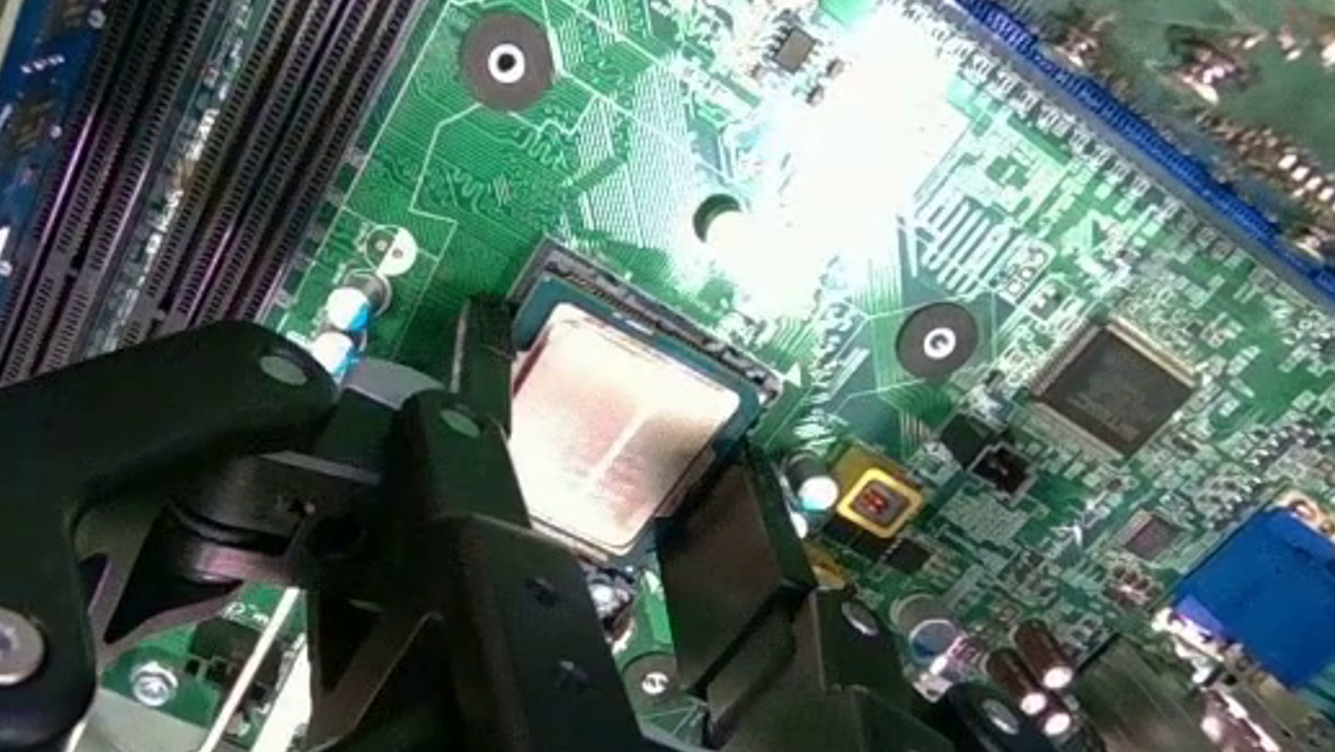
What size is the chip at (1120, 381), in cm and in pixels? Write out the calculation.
Physical span ≈ 1.6 cm
Endpoints: (1080, 433), (1148, 348)
Span in pixels = sqrt((1148 - 1080)^2 + (433 - 348)^2) = 109 px
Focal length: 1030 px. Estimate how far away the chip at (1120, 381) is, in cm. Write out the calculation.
Distance from the camera = focal length * physical span / span in pixels = 1030 * 1.6 / 109 = 15.1 cm
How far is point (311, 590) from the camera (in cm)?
11.0
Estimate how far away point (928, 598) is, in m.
0.174
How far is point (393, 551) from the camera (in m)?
0.103
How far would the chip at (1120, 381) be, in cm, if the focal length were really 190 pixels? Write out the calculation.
Distance from the camera = focal length * physical span / span in pixels = 190 * 1.6 / 109 = 2.8 cm
